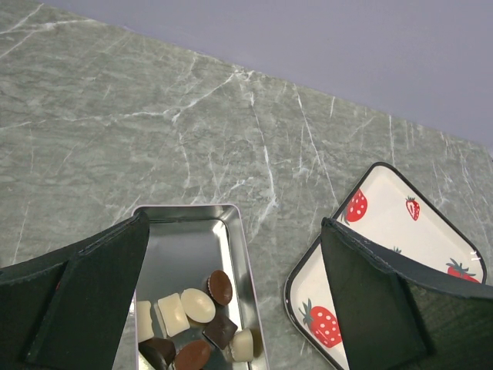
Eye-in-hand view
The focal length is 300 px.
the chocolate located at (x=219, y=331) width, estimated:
2.6 cm
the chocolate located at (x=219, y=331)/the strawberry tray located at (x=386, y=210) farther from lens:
The strawberry tray
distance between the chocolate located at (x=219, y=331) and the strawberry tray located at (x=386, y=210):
34.9 cm
